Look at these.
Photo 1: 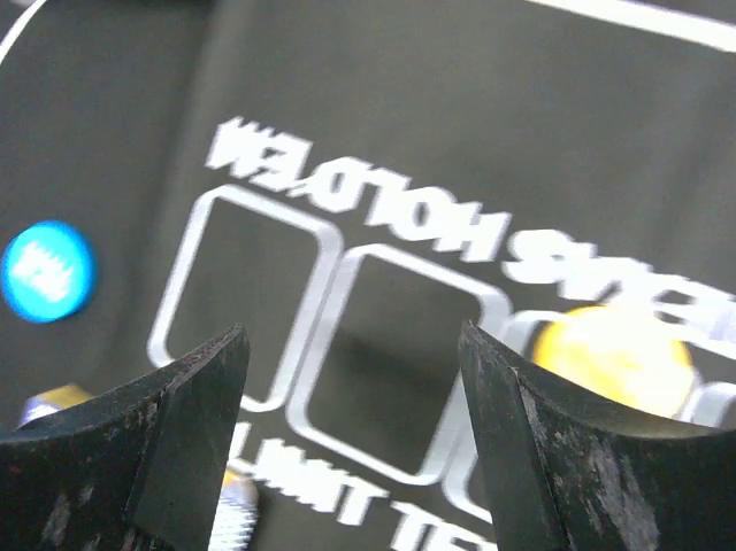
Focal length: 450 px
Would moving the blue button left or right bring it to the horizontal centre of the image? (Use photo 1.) Right
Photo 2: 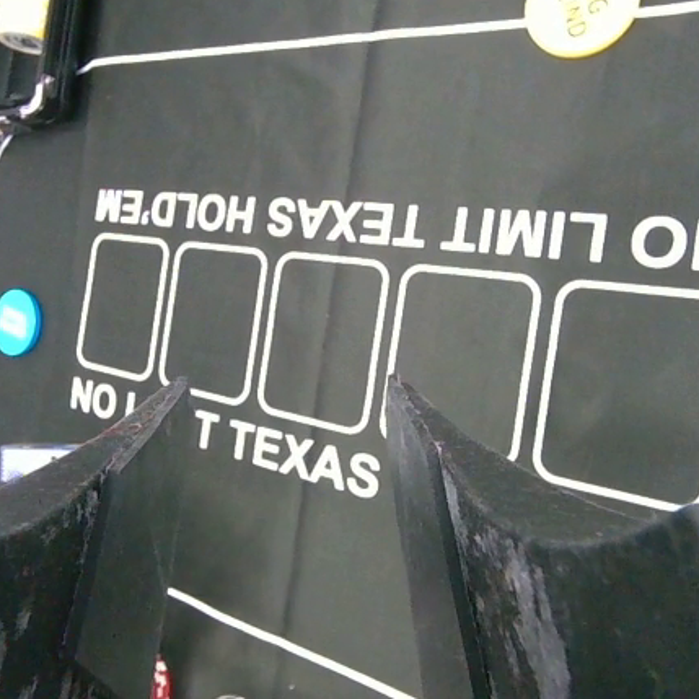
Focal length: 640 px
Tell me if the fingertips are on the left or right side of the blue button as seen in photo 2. Right
